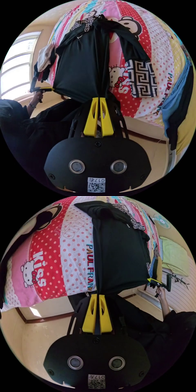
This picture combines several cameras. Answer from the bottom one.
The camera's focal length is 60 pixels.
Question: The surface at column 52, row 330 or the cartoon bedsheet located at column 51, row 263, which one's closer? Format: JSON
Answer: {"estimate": "cartoon bedsheet located at column 51, row 263"}

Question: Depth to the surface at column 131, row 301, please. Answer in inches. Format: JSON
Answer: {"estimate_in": 52.0}

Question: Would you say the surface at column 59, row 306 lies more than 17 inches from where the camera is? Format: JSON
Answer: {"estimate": true}

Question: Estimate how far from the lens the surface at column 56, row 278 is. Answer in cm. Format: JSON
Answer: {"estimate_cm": 13.5}

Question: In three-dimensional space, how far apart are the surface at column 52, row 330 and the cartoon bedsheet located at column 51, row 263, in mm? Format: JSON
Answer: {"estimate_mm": 978}

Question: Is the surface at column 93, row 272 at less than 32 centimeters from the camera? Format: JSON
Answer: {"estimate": true}

